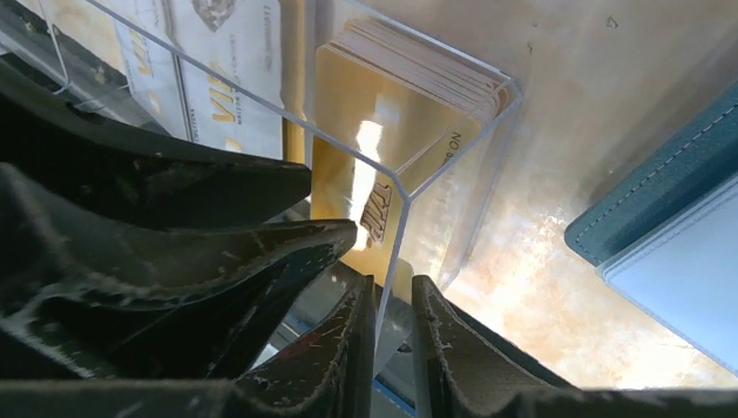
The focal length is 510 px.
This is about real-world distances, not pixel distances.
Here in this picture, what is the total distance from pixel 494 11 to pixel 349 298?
88mm

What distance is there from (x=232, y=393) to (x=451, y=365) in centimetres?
5.2

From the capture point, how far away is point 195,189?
0.149 meters

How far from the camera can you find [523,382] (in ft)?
0.243

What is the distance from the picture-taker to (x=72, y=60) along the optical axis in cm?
36.3

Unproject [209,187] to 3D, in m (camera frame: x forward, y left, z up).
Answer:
(0.152, 0.046, 0.006)

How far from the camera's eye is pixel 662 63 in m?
0.118

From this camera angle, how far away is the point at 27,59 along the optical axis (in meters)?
0.384

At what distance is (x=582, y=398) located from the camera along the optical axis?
1.26 inches

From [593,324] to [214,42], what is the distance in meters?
0.175

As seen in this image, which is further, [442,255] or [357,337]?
[442,255]

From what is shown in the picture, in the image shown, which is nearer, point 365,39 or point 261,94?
point 365,39

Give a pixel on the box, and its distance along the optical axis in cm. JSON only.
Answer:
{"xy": [452, 182], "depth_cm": 15.4}

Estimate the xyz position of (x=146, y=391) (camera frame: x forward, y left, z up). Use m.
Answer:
(0.034, 0.015, -0.012)

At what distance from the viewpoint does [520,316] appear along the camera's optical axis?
0.198 metres

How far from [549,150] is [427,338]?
0.083 metres

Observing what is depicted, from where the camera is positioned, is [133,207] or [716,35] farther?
[133,207]

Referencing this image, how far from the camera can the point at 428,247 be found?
17.4 centimetres
